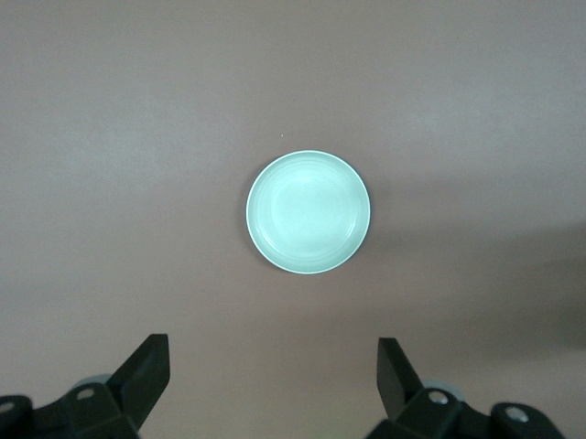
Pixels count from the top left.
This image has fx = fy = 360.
Teleop here, how wide is the green plate so I can set the jaws?
Answer: Roughly 18.0 cm.
depth of the green plate
Answer: Roughly 53.6 cm.
